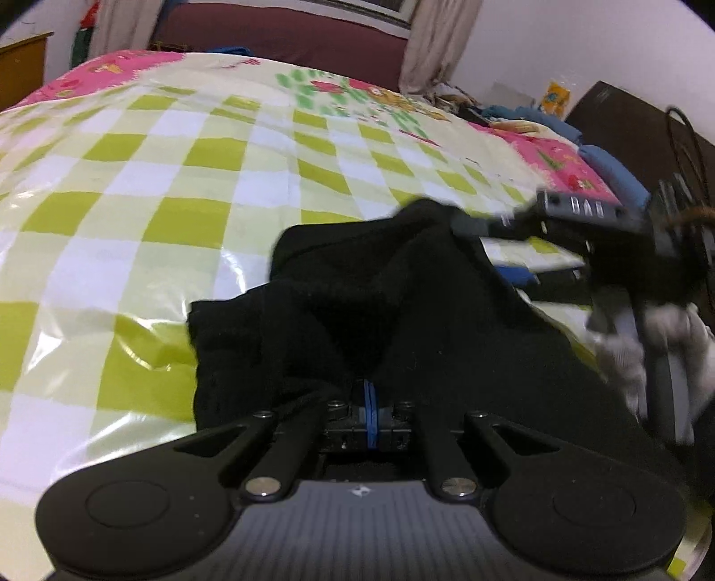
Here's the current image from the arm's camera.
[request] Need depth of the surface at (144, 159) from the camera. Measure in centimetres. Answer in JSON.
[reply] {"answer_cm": 23.1}
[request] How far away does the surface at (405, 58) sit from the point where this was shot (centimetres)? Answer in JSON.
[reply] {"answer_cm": 157.6}
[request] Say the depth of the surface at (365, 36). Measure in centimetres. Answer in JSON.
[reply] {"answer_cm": 148.5}
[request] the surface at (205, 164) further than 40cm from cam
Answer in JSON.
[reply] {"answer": false}
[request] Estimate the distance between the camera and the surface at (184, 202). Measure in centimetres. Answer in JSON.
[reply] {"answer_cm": 21.4}
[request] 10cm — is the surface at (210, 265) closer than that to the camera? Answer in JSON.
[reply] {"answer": false}
